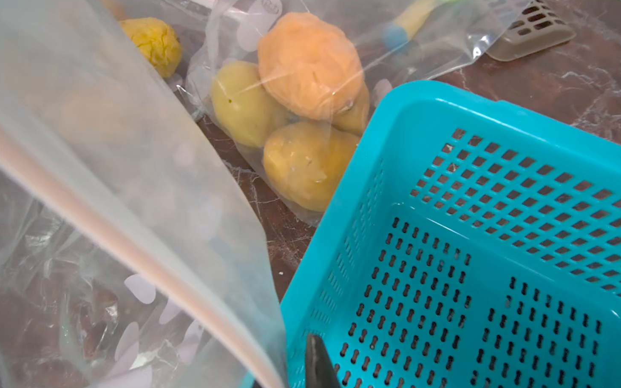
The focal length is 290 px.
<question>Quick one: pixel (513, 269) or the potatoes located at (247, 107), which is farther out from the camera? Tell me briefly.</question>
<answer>Pixel (513, 269) is more distant.</answer>
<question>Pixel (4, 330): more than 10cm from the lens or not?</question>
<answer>Yes</answer>
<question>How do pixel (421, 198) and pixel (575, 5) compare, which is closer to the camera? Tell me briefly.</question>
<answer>Pixel (421, 198) is the nearer one.</answer>
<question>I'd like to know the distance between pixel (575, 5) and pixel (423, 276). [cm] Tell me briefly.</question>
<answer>Around 36.0cm.</answer>
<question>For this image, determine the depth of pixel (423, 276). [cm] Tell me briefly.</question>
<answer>That's 24.7cm.</answer>
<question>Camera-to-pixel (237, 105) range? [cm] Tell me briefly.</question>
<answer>That's 20.7cm.</answer>
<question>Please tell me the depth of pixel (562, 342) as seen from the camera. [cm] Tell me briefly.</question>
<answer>About 23.0cm.</answer>
